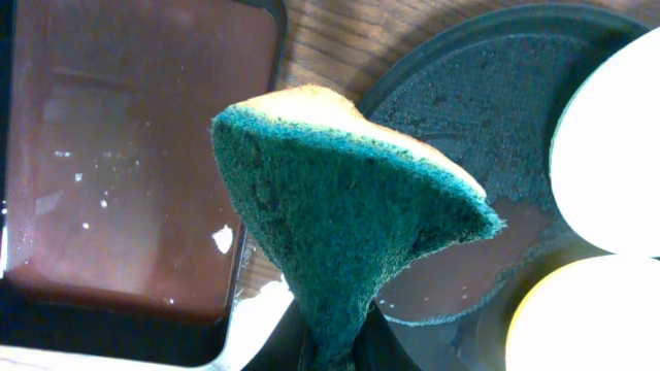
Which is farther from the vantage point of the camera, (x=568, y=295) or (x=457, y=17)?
(x=568, y=295)

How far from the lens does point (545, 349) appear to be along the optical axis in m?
0.316

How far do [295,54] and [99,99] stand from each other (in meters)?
0.142

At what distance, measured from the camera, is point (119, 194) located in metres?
0.250

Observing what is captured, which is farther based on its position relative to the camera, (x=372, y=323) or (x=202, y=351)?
(x=202, y=351)

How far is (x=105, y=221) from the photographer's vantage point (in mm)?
253

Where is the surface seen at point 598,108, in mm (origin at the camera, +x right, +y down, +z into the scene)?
(204, -60, 255)

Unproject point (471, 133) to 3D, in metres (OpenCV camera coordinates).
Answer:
(0.110, -0.042, 0.266)

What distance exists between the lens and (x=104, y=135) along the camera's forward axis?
0.240 metres

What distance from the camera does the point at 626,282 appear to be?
0.308 meters

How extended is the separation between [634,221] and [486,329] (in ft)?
0.526

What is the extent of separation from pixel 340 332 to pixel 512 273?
27.8cm

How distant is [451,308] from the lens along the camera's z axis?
0.300 metres

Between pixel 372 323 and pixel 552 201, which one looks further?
pixel 552 201

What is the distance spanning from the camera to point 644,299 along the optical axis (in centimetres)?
31.5

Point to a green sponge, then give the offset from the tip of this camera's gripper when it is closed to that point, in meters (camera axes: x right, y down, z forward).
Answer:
[340, 217], offset (0.002, -0.027, -0.027)

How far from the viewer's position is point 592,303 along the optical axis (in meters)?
0.311

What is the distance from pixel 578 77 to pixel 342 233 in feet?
0.948
